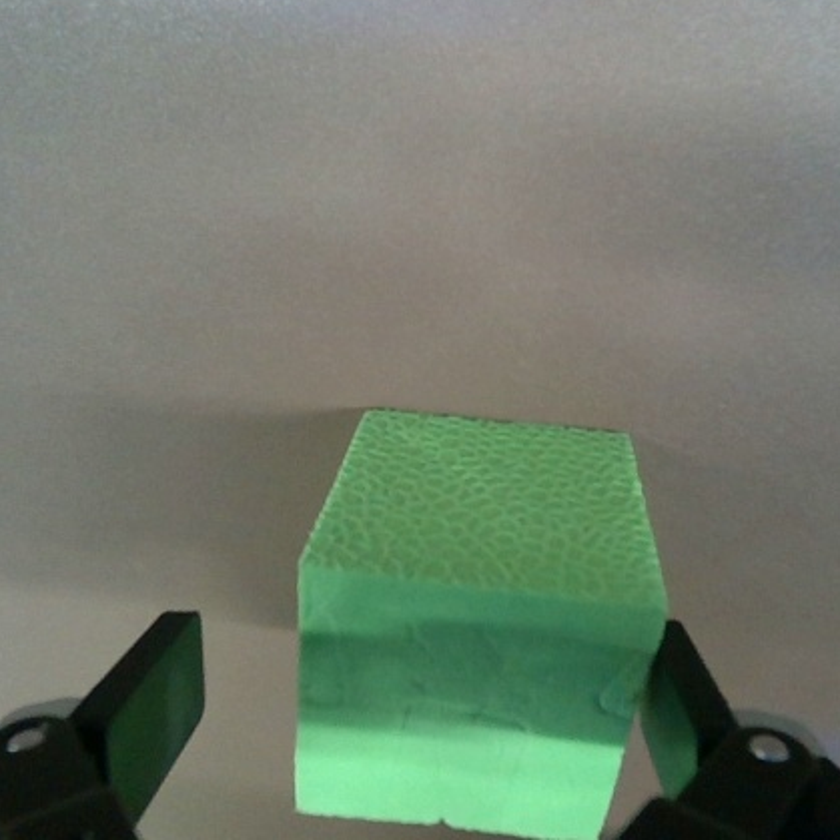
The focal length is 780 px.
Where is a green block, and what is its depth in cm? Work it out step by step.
Pixel: (486, 590)
Opposite edges: (302, 608), (655, 643)
Span in the image = √((655 − 302)² + (643 − 608)²) = 355 px
True span ≈ 5.9 cm
Distance = focal length × true span ÷ span in the image = 780 × 5.9 ÷ 355 = 13.0 cm
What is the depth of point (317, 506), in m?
0.193
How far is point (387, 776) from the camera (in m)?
0.143
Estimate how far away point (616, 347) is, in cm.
17.2
